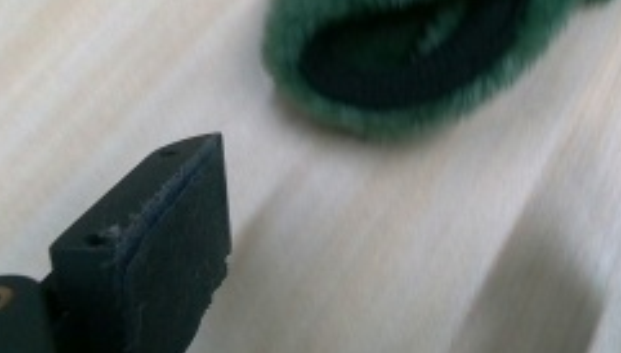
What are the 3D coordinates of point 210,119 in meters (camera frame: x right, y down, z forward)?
(-0.021, -0.012, 0.124)

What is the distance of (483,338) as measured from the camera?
0.11 meters

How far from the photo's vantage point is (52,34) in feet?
0.44

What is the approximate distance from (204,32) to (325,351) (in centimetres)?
7.5

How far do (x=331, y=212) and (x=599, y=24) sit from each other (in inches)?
3.23

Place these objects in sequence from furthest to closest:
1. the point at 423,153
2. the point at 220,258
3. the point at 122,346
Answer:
the point at 423,153
the point at 220,258
the point at 122,346

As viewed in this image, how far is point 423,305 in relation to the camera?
109mm

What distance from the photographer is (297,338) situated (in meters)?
0.11

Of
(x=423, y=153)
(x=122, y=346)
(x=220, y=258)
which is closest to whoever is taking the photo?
(x=122, y=346)

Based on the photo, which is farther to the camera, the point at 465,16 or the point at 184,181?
the point at 465,16

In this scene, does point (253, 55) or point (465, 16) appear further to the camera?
point (253, 55)

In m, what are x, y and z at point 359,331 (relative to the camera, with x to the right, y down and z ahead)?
(0.010, 0.029, 0.108)

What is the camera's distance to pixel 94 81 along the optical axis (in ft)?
0.42

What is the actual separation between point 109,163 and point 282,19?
4.7 centimetres

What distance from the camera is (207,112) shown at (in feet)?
0.41

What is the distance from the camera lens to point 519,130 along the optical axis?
0.395 feet

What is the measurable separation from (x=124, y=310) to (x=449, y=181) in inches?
2.86

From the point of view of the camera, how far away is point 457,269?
11.1 centimetres

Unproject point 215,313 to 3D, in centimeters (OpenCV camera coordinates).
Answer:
(-1.7, 2.5, 11.1)

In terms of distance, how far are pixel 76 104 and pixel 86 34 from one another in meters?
0.02

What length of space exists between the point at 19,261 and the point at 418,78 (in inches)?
3.30

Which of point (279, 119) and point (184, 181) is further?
point (279, 119)

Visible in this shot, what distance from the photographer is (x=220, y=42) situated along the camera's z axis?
13.1 cm
